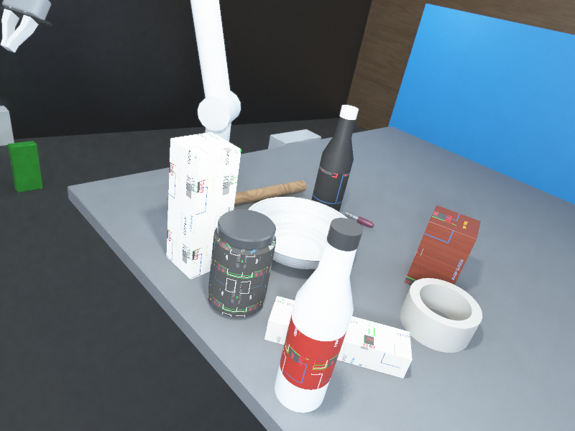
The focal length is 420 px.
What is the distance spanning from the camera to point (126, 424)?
1.366 m

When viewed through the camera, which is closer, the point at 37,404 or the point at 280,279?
the point at 280,279

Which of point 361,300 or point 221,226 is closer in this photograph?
point 221,226

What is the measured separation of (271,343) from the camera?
54.8cm

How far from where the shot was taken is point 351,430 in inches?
18.16

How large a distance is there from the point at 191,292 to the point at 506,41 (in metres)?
1.137

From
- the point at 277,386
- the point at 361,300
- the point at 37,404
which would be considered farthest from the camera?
the point at 37,404

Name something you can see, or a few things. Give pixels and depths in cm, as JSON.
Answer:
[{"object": "bottle", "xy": [319, 322], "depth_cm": 40.0}, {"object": "plug", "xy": [361, 220], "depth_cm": 85.4}, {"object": "jar", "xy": [241, 262], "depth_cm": 52.1}]

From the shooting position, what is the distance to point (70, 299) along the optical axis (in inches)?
70.11

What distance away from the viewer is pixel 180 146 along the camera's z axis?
21.68 inches

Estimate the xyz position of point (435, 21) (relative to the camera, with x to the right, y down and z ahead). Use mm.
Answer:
(467, -610, 1316)

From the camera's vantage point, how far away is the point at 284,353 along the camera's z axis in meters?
0.454

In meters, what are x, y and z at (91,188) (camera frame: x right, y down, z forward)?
(-0.374, -0.051, 0.798)

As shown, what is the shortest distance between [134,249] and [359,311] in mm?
364

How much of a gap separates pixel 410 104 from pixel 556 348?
99.9 centimetres

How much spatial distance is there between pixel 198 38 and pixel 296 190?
35.9cm

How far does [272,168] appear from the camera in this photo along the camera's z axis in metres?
1.022

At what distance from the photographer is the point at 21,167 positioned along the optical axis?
2338mm
